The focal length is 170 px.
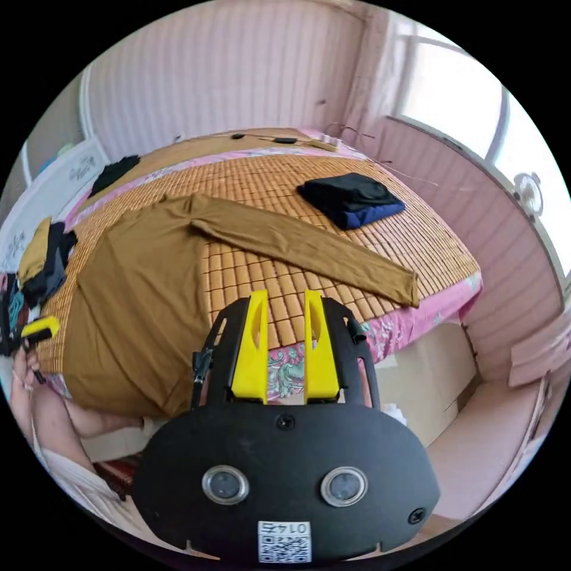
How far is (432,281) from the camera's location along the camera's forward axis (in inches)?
14.25

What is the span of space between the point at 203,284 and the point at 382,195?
602 mm

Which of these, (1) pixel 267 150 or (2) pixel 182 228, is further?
(1) pixel 267 150

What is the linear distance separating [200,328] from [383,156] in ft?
6.863

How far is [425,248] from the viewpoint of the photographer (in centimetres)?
43.3

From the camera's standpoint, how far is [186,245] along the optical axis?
1.190 feet

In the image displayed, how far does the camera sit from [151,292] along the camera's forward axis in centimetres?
28.6

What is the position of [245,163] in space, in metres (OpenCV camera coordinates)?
(-0.194, -0.604, 0.645)

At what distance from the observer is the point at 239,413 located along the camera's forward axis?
0.046 meters

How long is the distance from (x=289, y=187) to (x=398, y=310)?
50.8 cm

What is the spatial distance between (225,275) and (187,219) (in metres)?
0.267

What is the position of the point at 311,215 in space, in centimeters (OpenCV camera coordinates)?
(7.0, -21.4, 44.1)

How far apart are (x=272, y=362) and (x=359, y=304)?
19.7 cm

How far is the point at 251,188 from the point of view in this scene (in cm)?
50.8

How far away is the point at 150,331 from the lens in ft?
0.811

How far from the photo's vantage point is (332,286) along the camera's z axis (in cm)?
32.9

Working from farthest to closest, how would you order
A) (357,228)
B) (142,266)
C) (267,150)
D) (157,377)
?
(267,150)
(357,228)
(142,266)
(157,377)

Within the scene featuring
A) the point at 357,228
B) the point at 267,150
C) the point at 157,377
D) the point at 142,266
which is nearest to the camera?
the point at 157,377

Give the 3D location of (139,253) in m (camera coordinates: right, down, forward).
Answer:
(-0.387, -0.100, 0.334)

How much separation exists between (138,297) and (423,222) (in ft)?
3.155

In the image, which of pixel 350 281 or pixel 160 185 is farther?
pixel 160 185

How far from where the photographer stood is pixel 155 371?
0.706 feet

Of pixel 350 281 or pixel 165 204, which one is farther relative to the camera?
pixel 165 204
